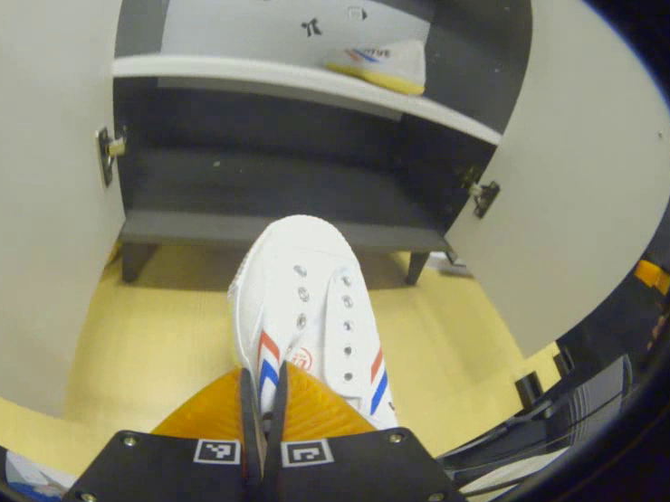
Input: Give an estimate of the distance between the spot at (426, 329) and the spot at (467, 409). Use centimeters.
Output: My estimate is 14.2 centimetres.
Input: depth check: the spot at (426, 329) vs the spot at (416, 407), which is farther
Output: Farther: the spot at (426, 329)
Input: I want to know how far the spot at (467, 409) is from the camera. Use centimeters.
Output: Around 28.0 centimetres.
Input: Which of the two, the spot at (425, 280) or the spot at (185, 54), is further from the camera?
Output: I think the spot at (425, 280).
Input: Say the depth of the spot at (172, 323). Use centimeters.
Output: Depth: 26.1 centimetres.
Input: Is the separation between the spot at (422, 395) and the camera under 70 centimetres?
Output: yes
